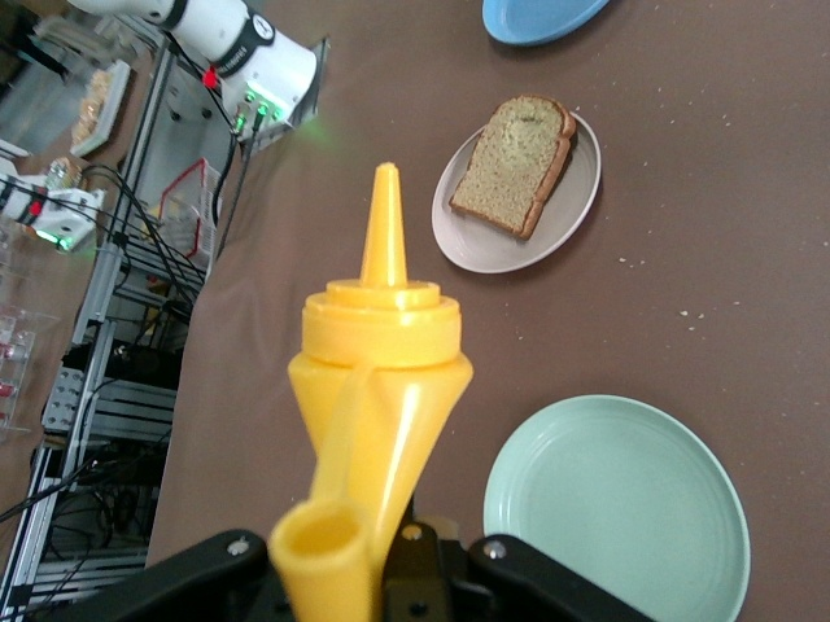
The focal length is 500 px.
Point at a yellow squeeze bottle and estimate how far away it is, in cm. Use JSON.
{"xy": [381, 372], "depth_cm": 12.3}
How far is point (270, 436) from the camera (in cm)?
68.1
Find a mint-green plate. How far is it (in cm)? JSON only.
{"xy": [603, 482], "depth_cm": 40.8}
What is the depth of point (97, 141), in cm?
160.6
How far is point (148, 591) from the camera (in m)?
0.10
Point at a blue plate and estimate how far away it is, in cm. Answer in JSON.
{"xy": [516, 22], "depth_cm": 64.5}
